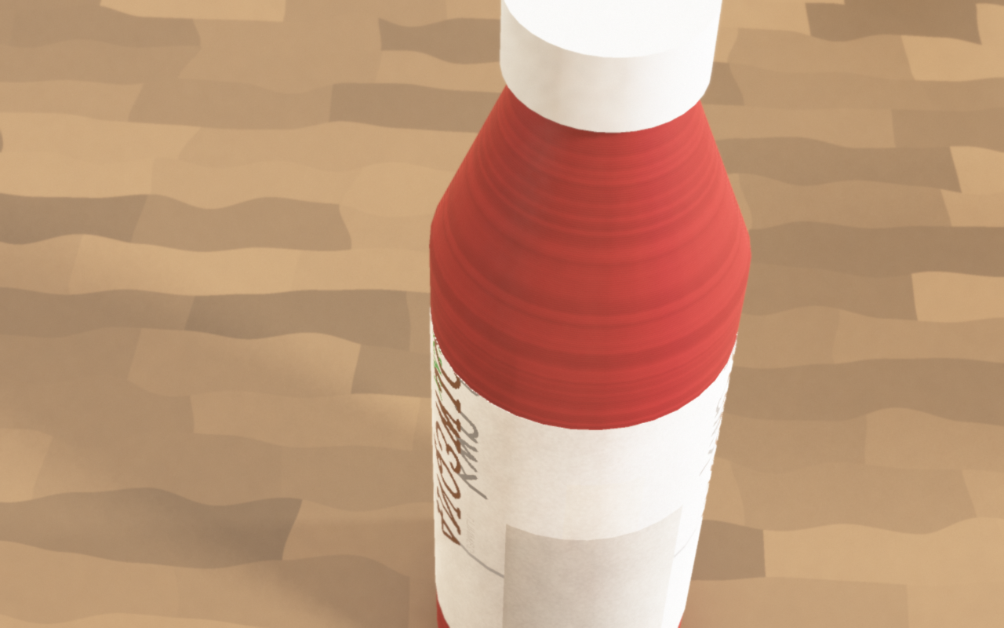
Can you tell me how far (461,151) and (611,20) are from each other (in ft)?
0.730

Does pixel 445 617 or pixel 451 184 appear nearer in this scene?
pixel 451 184

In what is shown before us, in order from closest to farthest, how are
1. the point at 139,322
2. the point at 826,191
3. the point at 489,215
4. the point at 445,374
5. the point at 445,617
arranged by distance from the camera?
1. the point at 489,215
2. the point at 445,374
3. the point at 445,617
4. the point at 139,322
5. the point at 826,191

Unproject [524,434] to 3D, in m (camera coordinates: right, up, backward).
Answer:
(0.004, -0.019, -0.256)

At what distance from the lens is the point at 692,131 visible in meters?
0.232

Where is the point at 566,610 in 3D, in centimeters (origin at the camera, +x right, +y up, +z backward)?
(1.2, -5.3, -29.2)

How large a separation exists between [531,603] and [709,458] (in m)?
0.042

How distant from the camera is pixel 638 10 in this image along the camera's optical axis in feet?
0.712

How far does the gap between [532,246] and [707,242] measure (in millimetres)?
27

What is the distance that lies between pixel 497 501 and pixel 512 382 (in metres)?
0.033

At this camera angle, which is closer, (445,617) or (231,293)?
(445,617)

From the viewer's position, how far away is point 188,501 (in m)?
0.359

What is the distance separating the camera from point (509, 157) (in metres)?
0.233

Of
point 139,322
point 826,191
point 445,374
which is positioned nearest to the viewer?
point 445,374

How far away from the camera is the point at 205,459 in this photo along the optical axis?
0.367 meters

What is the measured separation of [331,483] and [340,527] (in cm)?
1.2

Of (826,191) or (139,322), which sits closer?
(139,322)

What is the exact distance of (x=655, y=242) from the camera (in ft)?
0.765

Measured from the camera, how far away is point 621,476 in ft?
0.860

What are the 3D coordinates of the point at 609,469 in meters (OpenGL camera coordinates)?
(0.017, -0.025, -0.260)

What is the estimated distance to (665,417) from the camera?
0.836 feet

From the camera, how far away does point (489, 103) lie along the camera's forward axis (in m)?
0.450

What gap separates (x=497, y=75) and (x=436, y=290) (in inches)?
8.39
